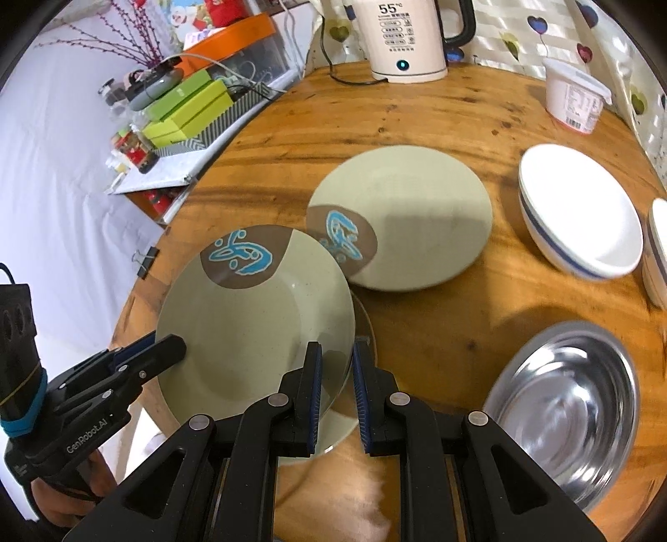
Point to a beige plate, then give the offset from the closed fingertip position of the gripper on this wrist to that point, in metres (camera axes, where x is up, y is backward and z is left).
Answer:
(250,325), offset (0.009, -0.027, 0.053)

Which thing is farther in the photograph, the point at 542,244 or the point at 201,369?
the point at 201,369

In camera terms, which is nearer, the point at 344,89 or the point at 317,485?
the point at 317,485

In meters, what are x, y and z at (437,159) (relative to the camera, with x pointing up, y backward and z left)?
(0.111, -0.198, -0.094)

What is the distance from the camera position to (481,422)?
6.1 cm

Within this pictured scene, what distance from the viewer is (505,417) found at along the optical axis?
11.3cm

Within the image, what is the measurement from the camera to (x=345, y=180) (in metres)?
0.22

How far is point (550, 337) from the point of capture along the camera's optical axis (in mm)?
97

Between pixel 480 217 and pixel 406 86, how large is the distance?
1.043 ft

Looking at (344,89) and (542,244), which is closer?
(542,244)

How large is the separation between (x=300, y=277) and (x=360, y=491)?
0.15 meters

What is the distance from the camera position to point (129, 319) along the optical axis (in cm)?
27.0

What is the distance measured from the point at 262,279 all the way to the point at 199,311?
5.5 cm

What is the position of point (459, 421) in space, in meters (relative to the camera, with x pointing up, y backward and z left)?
(-0.045, -0.068, -0.041)

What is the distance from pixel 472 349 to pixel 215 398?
16.9 centimetres

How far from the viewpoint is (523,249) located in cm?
15.9

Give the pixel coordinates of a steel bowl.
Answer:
[571,400]

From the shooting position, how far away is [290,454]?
64 mm

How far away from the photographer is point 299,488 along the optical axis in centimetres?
13.5
